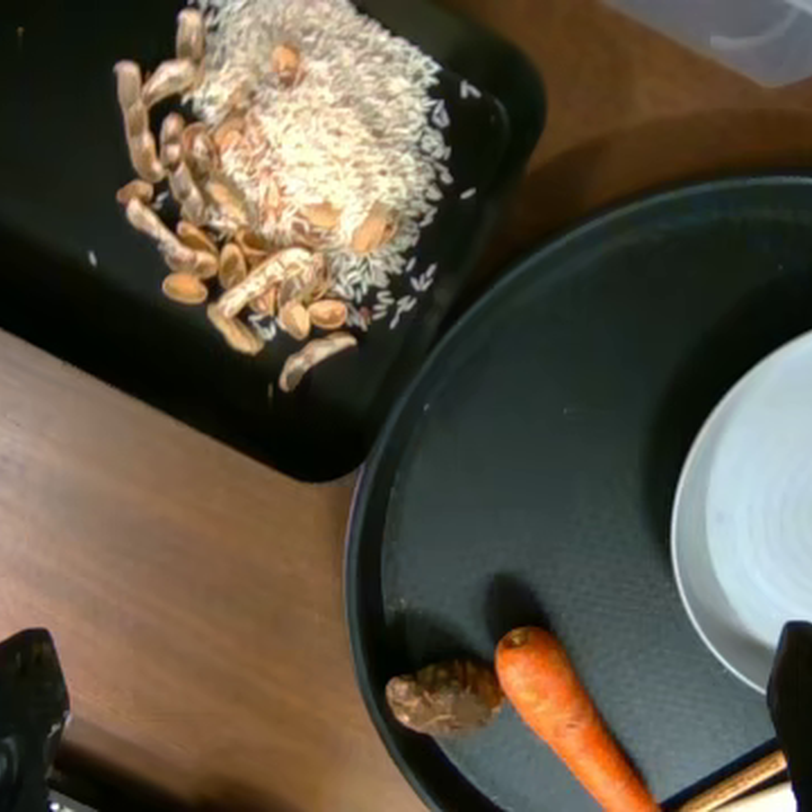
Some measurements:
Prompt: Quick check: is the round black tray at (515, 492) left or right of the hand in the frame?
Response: right

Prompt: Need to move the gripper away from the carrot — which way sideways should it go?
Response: left

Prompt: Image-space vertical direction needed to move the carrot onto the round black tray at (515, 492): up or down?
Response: up

